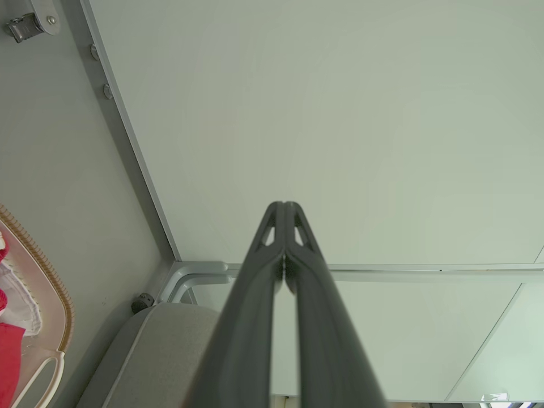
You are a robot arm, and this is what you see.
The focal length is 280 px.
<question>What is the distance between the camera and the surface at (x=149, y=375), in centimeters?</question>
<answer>about 58.8 cm</answer>
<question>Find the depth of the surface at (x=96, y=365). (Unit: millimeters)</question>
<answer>about 675 mm</answer>
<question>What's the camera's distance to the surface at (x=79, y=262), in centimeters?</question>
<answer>about 62.7 cm</answer>
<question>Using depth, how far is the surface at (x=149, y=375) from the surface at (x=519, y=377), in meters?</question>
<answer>about 1.553 m</answer>
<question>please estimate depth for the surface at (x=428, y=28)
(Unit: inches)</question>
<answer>about 19.4 in</answer>
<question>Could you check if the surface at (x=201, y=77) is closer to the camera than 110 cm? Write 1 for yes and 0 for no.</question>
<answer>1</answer>
